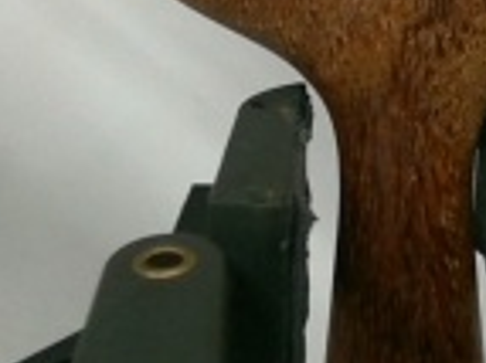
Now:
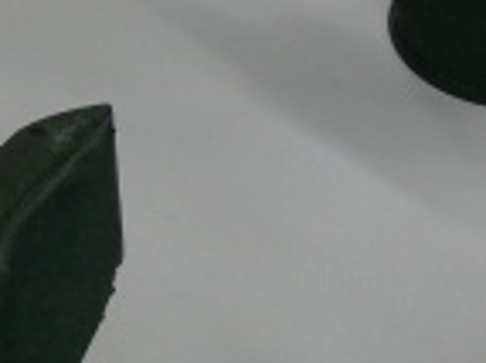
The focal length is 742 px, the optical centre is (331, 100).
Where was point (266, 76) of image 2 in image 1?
hidden
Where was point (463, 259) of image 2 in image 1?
out of view
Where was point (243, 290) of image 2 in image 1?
hidden
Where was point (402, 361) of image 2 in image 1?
out of view
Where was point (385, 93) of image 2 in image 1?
out of view
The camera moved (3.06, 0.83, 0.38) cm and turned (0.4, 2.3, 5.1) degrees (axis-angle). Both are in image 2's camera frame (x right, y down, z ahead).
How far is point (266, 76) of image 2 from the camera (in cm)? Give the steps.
In image 1: hidden, so can't triangulate
Depth ≈ 26.0 cm
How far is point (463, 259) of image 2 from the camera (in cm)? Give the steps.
In image 1: out of view, so can't triangulate
Depth ≈ 20.8 cm
